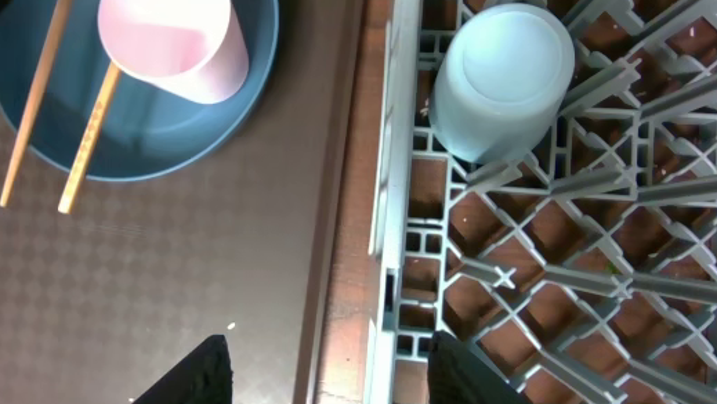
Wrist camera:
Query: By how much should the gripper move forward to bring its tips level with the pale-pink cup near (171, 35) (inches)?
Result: 7.4 in
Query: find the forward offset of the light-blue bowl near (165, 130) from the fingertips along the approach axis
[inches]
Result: 9.8 in
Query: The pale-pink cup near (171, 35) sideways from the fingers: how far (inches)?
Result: left: 3.2 in
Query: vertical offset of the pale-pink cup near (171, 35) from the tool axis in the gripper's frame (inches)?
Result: up: 2.2 in
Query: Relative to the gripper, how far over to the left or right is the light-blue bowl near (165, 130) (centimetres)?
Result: left: 11.5 cm
